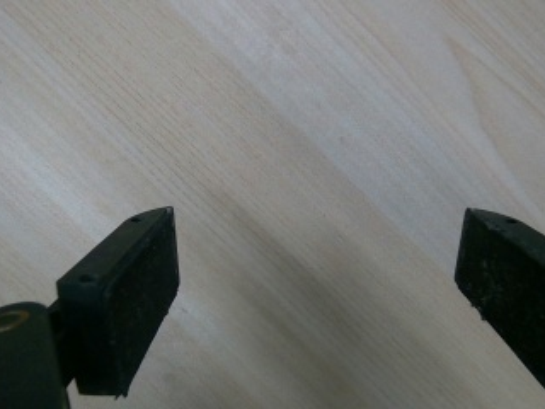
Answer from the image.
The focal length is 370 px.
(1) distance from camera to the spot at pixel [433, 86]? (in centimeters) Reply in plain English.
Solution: Relative to the camera, the spot at pixel [433, 86] sits at a depth of 17.4 centimetres.
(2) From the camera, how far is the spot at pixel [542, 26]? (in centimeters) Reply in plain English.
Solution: The camera is separated from the spot at pixel [542, 26] by 17.5 centimetres.
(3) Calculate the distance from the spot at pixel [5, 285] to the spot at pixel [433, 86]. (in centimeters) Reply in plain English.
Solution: The 3D distance between the spot at pixel [5, 285] and the spot at pixel [433, 86] comes to 21.6 centimetres.
